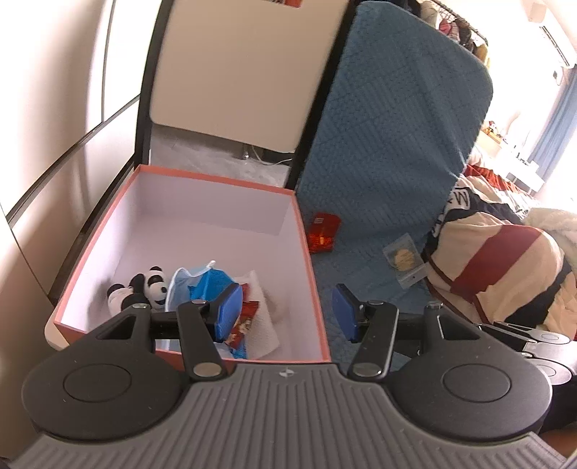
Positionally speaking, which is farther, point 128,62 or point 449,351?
point 128,62

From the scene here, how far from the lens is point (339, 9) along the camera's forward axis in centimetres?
33.9

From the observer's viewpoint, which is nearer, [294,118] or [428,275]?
[294,118]

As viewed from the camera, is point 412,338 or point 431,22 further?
point 431,22

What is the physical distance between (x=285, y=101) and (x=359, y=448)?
47.9 centimetres

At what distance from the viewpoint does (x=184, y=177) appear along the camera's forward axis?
1.531 ft

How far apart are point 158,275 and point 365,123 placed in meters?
0.421

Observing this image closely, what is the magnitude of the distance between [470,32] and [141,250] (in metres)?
2.026

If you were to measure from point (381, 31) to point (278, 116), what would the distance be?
244 millimetres

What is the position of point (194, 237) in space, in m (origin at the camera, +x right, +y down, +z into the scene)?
(-0.180, 0.020, 0.505)

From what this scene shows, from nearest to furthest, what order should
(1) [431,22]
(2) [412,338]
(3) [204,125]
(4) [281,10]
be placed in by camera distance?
1. (2) [412,338]
2. (4) [281,10]
3. (3) [204,125]
4. (1) [431,22]

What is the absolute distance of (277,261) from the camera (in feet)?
1.702

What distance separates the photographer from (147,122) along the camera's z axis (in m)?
0.452

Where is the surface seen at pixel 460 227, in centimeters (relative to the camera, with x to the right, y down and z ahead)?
(38.1, 0.3, 50.9)

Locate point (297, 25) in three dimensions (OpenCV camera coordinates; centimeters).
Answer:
(1.6, -33.5, 36.0)

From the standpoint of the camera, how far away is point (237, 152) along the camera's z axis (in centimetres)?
171.1

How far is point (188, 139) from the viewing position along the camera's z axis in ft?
5.451

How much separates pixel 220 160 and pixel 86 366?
163.7 cm

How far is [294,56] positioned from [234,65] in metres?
0.104

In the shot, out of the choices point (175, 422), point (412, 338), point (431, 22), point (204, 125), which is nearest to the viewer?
point (175, 422)

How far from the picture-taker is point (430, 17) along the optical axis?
3.452 ft

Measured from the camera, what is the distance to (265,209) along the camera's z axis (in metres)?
0.528

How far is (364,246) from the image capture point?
600 millimetres
